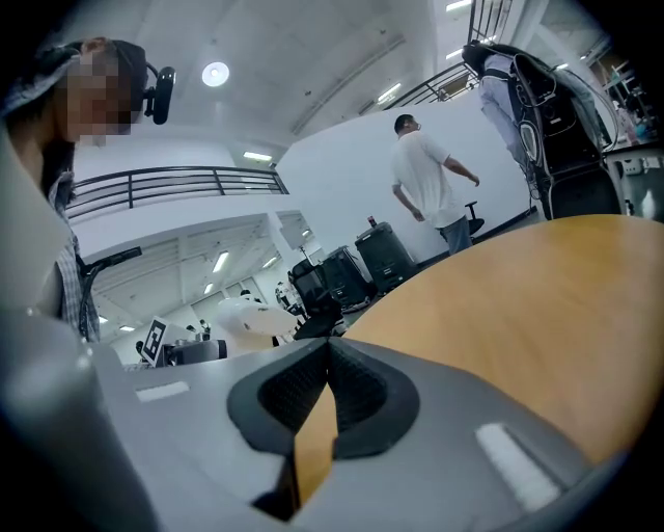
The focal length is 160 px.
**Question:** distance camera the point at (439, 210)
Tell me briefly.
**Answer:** Estimated at 0.96 m.

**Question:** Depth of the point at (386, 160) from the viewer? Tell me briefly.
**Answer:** Around 2.10 m.

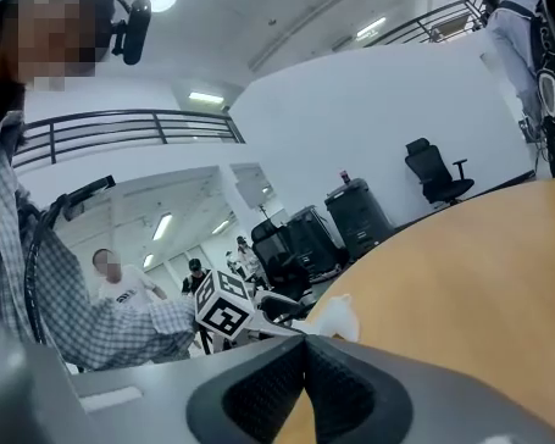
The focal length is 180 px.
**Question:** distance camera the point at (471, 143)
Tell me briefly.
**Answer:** Estimated at 1.43 m.

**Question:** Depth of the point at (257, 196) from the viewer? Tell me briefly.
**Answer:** Around 2.25 m.

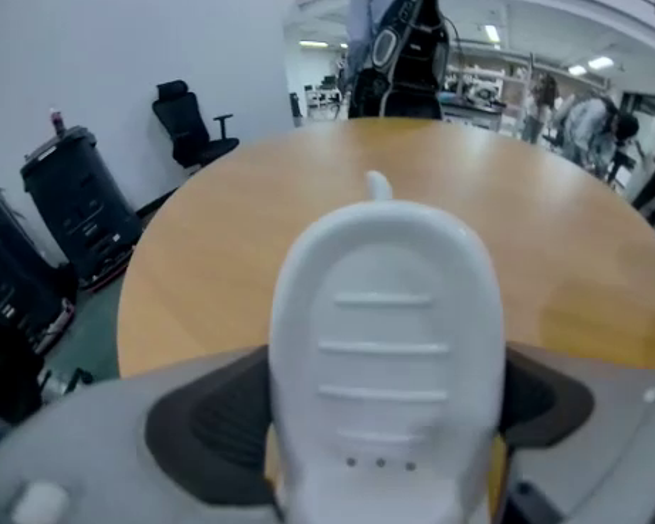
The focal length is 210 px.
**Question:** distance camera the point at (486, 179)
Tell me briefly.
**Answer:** Estimated at 0.27 m.

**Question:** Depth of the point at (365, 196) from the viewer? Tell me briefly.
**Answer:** Around 0.26 m.

